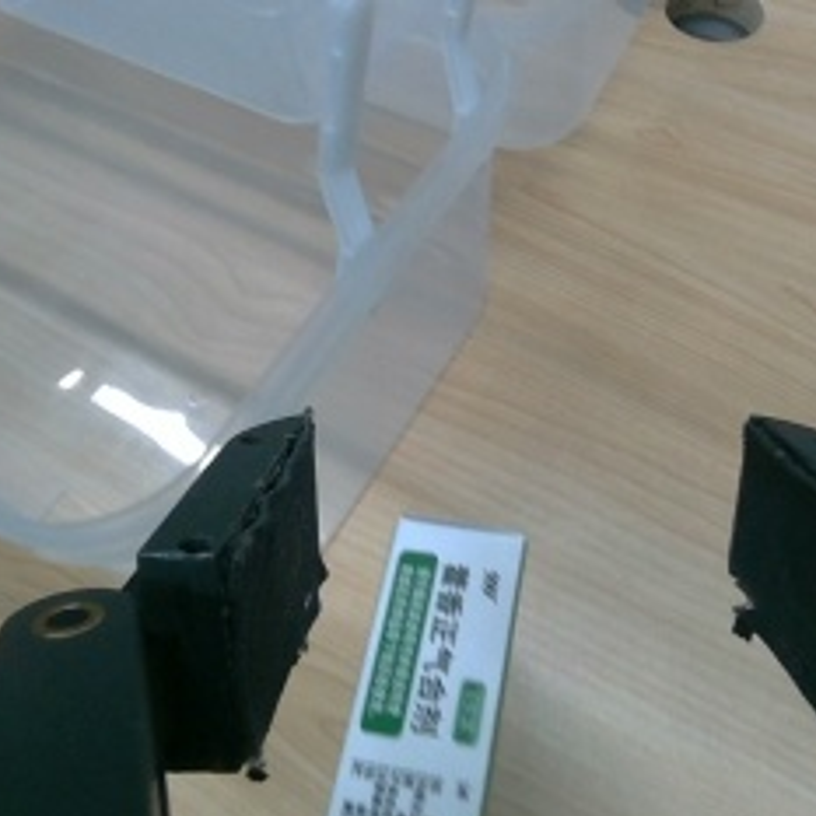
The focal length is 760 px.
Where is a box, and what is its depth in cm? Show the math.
Position in the image: (429, 702)
Endpoints: (362, 676), (500, 699)
Size in pixels = √((500 − 362)² + (699 − 676)²) = 140 px
Physical size ≈ 2.7 cm
Depth = focal length × physical size ÷ size in pixels = 760 × 2.7 ÷ 140 = 14.7 cm
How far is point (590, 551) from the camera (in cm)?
25.3
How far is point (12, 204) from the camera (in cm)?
33.4
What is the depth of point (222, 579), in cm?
6.9
